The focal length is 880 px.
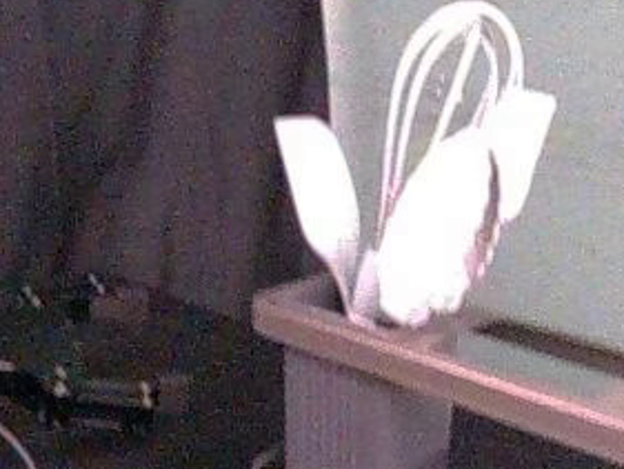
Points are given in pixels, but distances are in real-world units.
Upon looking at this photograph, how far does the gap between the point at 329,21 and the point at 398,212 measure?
771 millimetres

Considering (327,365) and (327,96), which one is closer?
(327,365)

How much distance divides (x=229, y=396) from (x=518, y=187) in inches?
14.33

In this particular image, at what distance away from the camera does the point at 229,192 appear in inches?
39.89

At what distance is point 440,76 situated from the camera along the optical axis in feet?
3.156

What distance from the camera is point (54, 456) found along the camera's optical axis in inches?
21.37

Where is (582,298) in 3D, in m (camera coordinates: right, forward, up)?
(0.269, 0.901, -0.066)

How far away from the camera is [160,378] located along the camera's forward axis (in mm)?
439

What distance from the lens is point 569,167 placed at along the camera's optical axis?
2.897 ft

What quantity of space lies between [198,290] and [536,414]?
0.782 metres

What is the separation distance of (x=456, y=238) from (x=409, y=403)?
0.241 ft

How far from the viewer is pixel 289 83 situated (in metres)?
0.975

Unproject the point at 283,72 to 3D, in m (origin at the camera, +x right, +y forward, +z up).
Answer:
(-0.033, 0.975, 0.177)

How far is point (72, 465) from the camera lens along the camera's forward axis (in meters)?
0.535

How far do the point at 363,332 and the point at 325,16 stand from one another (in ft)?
2.565

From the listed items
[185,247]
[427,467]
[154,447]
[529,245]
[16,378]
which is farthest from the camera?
[185,247]

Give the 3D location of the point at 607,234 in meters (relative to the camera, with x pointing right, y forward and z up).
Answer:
(0.281, 0.869, -0.001)

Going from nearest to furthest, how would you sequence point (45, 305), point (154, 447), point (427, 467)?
point (427, 467), point (45, 305), point (154, 447)

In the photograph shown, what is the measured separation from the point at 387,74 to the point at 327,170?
65.5 cm

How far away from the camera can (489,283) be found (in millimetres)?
972

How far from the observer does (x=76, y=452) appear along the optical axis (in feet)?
1.805

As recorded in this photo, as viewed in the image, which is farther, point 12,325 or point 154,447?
point 154,447

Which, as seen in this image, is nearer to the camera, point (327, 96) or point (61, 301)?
point (61, 301)
